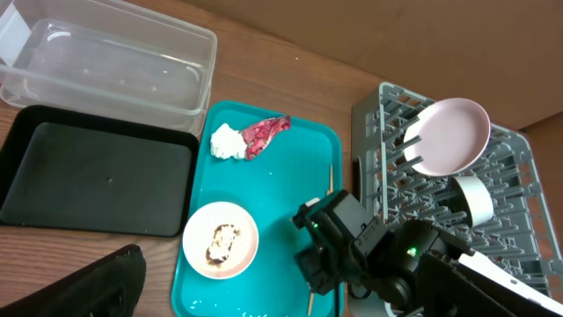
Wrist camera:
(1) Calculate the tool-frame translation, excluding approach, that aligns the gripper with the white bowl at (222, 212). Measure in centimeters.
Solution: Go 10 cm left and 22 cm down.
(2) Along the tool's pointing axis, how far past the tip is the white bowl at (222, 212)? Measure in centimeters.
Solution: 33 cm along the approach axis.
